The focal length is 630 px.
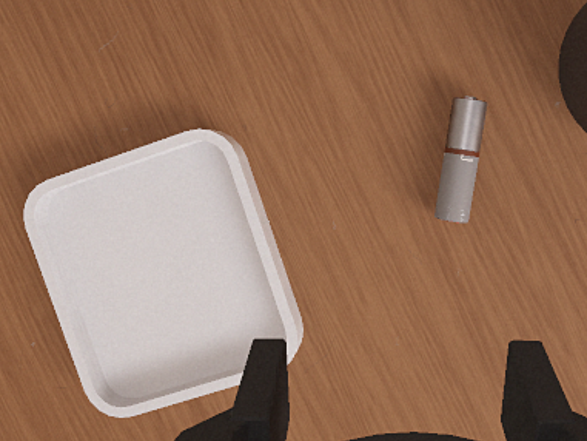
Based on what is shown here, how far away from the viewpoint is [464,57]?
25.3 cm

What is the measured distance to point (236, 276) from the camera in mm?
281

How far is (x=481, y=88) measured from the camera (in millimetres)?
253

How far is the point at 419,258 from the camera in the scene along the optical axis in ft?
0.87

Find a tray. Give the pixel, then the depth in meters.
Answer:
(162, 270), 0.288 meters

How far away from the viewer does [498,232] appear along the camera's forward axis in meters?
0.26

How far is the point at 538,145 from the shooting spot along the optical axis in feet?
0.82

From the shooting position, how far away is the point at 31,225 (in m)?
0.29

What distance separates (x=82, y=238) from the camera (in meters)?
0.29

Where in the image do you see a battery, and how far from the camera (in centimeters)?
(461, 159), 24.4 centimeters
